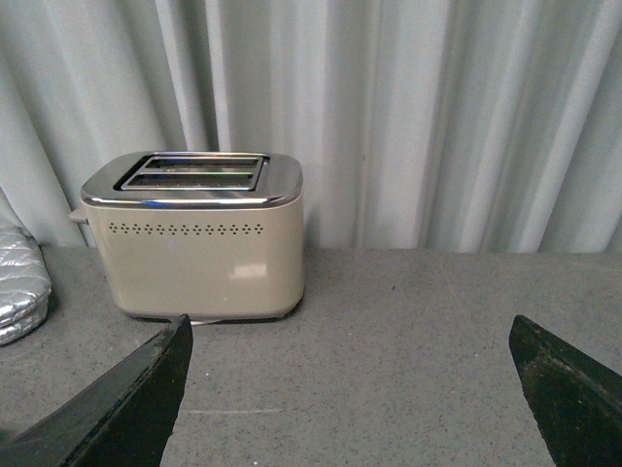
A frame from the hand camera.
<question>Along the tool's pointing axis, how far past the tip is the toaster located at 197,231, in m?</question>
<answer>0.292m</answer>
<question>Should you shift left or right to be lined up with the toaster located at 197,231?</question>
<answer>left</answer>
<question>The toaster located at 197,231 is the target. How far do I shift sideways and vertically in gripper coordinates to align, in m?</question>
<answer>left by 0.133m and down by 0.134m</answer>
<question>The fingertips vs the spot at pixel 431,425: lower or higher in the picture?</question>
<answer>higher</answer>
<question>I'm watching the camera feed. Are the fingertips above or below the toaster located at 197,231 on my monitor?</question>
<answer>below</answer>
